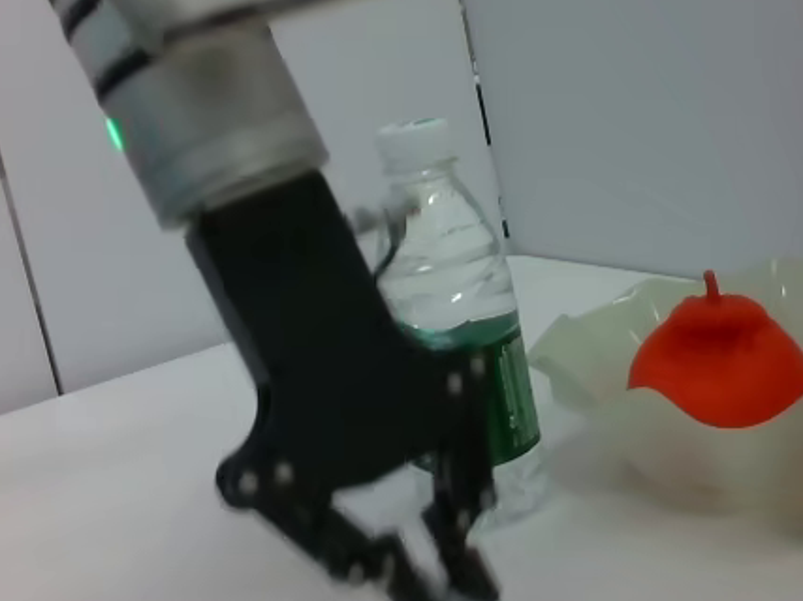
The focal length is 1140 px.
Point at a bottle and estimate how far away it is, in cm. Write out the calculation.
Position in the image: (446, 282)
Edge pixels: (384, 128), (539, 503)
Size in pixels = sqrt((539 - 384)^2 + (503 - 128)^2) = 406 px
Physical size: about 17.8 cm
Depth = focal length * physical size / size in pixels = 1140 * 17.8 / 406 = 50.0 cm
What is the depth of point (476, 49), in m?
1.037
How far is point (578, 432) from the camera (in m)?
0.587
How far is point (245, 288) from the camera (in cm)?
34.1
